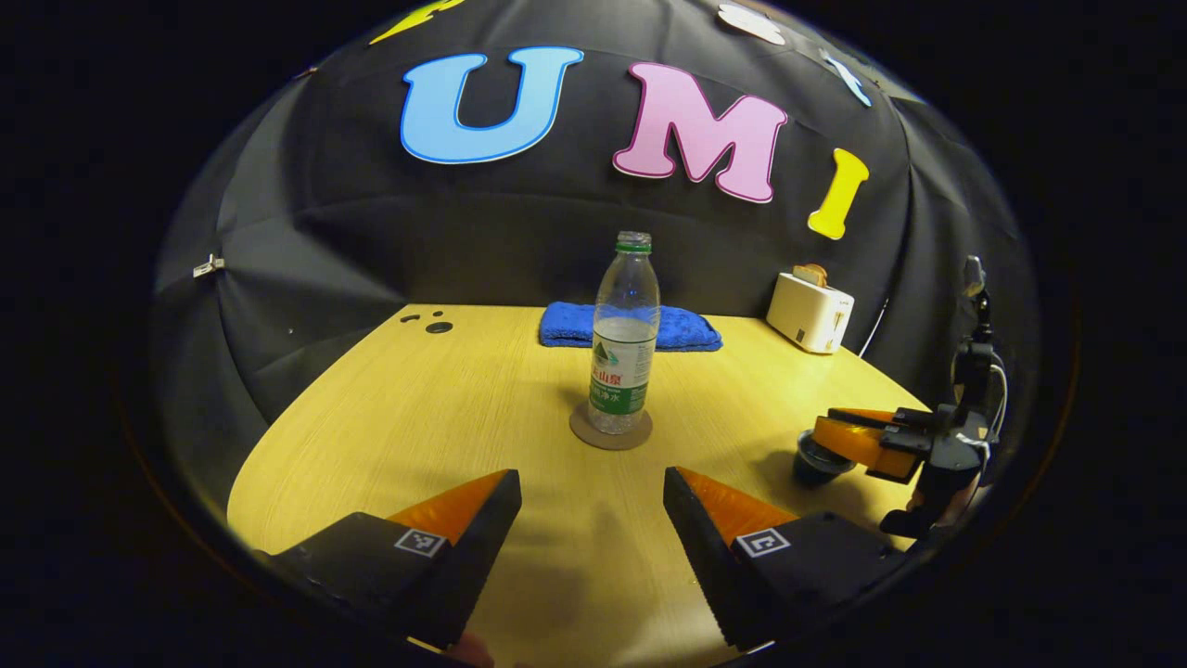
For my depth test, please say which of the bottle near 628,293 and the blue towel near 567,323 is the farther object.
The blue towel
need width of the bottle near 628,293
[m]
0.054 m
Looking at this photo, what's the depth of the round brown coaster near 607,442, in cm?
29.4 cm
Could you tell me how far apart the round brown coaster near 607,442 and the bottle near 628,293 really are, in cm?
17.3 cm
